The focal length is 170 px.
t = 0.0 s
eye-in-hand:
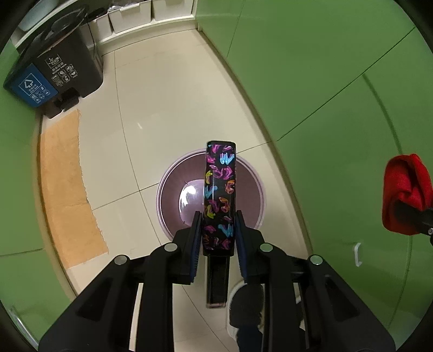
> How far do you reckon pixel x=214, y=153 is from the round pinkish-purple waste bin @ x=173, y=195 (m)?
I'd say 0.282 m.
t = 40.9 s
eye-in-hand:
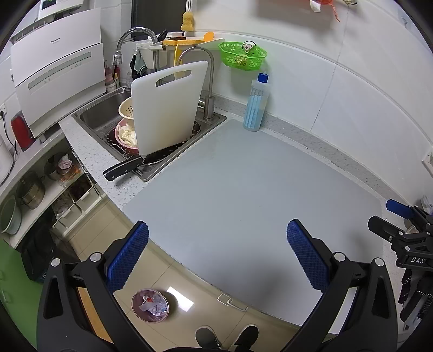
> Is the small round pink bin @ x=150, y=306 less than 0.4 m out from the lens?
No
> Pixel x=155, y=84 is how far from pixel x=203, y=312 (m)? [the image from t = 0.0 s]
Straight line: 0.873 m.
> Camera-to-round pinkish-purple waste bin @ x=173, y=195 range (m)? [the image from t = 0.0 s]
Depth: 0.376 m.
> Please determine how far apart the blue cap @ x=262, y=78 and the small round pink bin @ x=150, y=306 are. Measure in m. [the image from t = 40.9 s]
1.232 m or so.
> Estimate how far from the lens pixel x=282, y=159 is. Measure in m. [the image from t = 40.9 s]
I'd estimate 0.492 m.
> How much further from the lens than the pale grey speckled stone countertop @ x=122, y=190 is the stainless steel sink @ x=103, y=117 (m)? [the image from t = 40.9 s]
The gap is 0.412 m.
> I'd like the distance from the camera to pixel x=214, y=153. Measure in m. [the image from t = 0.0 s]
0.118 m or so.
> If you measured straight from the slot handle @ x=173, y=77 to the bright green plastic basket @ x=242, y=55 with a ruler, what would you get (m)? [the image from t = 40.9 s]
About 0.209 m.
